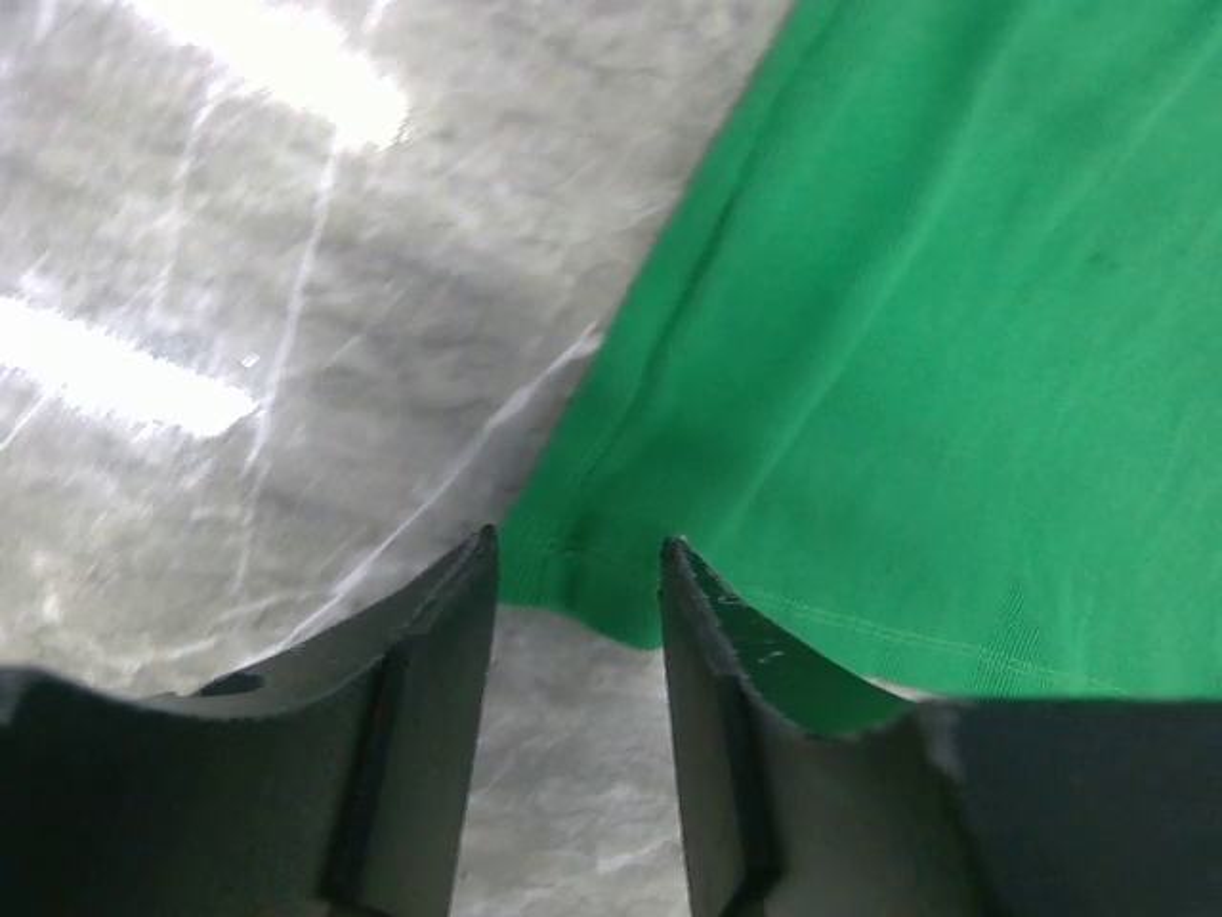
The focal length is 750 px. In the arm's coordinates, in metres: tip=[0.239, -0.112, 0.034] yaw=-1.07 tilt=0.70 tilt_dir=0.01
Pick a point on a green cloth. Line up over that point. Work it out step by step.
Green cloth: at (905, 373)
Where the gripper would land: (543, 512)
Error right in the picture ≈ 0.095 m
Error up in the picture ≈ 0.028 m
Picture right, in the arm's axes = (cos(yaw), sin(yaw)) = (cos(-1.07), sin(-1.07)) = (0.480, -0.877)
Picture up, in the arm's axes = (-sin(yaw), cos(yaw)) = (0.877, 0.480)
Move = error right × picture right + error up × picture up = 0.095 × (0.480, -0.877) + 0.028 × (0.877, 0.480) = (0.070, -0.070) m
Goal = tip + move = (0.239, -0.112) + (0.070, -0.070) = (0.309, -0.182) m
Distance to move = √(0.070² + (-0.070)²) = 0.099 m
Lined up already (within 0.02 m)? 0.099 ≥ 0.02, so no
